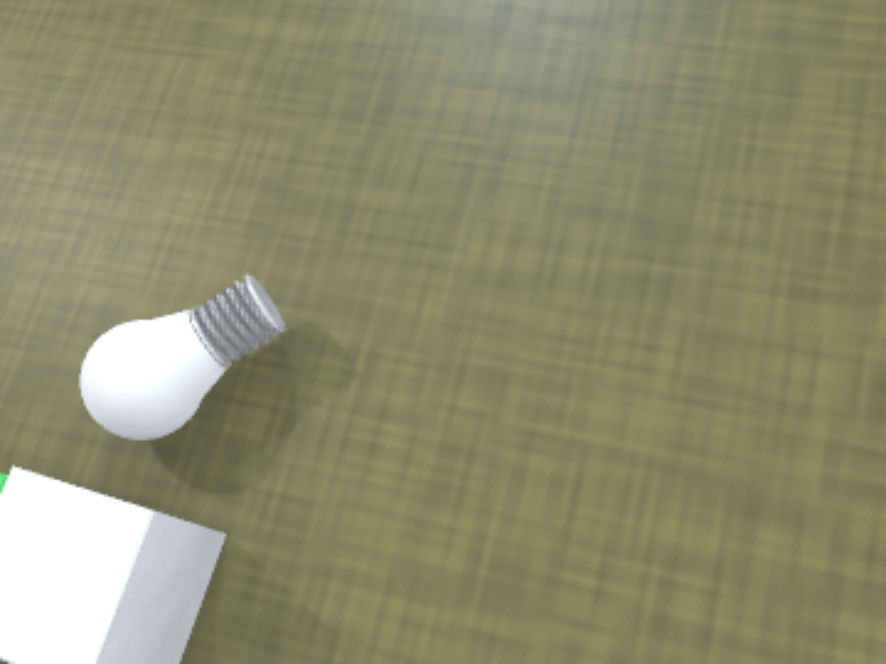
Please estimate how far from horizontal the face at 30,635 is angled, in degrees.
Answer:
0 deg
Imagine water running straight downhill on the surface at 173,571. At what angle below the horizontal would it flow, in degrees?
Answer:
90 deg
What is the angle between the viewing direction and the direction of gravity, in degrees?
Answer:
23 deg
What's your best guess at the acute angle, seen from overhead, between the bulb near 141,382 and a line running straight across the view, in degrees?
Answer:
30 deg
